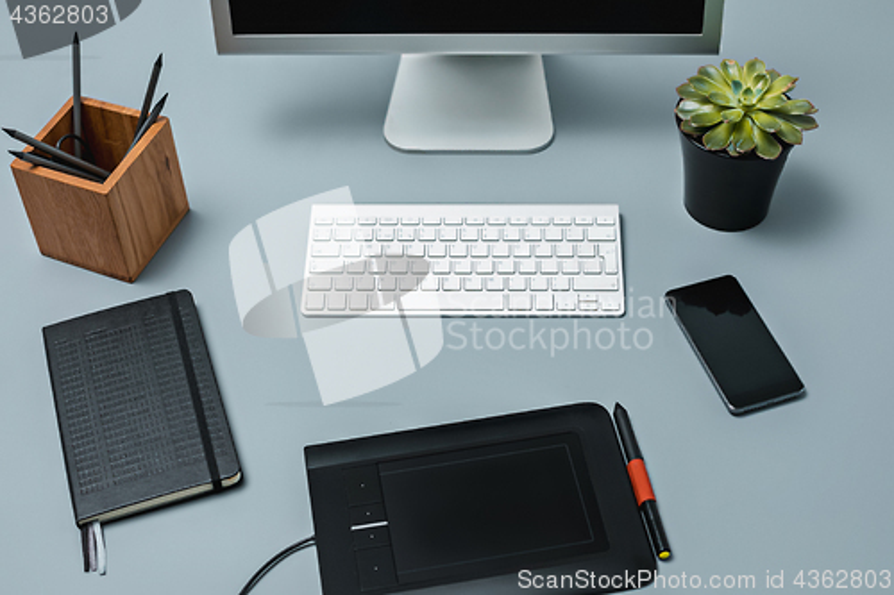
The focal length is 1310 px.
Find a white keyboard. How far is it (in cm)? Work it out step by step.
Position in the image: (465, 261)
Endpoints: (308, 261), (619, 261)
Apparent size = 619 - 308 = 311 px
True size ≈ 27.6 cm
Depth = focal length × true size / apparent size = 1310 × 27.6 / 311 = 116.3 cm
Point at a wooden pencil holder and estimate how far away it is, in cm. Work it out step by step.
Position in the image: (111, 204)
Endpoints: (77, 265), (138, 111)
Apparent size = √((138 - 77)² + (265 - 111)²) = 166 px
True size ≈ 14.3 cm
Depth = focal length × true size / apparent size = 1310 × 14.3 / 166 = 112.8 cm
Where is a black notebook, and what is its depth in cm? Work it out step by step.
Position in the image: (138, 408)
Endpoints: (126, 304), (151, 506)
Apparent size = √((151 - 126)² + (506 - 304)²) = 204 px
True size ≈ 16.5 cm
Depth = focal length × true size / apparent size = 1310 × 16.5 / 204 = 106.0 cm
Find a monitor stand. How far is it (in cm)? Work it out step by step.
Position in the image: (469, 104)
Endpoints: (388, 106), (548, 104)
Apparent size = √((548 - 388)² + (106 - 104)²) = 160 px
True size ≈ 15.6 cm
Depth = focal length × true size / apparent size = 1310 × 15.6 / 160 = 127.7 cm
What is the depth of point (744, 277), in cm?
115.6
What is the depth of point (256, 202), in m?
1.226
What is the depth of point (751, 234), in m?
1.189
